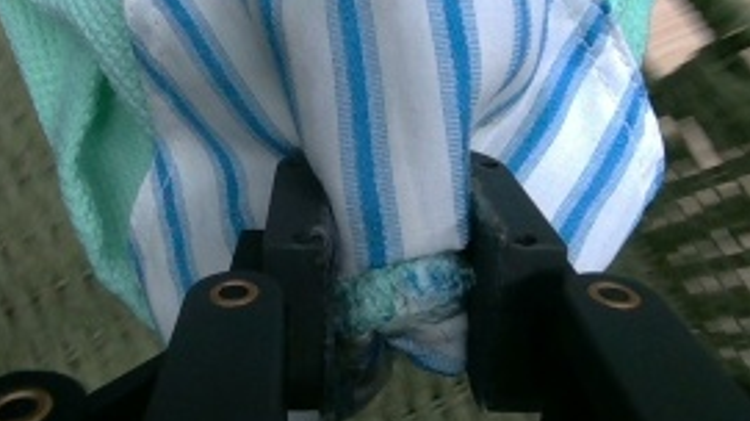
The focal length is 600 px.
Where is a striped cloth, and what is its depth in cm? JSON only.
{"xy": [372, 29], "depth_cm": 8.5}
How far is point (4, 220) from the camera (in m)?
0.240
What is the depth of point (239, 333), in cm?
6.4
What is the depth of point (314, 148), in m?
0.089
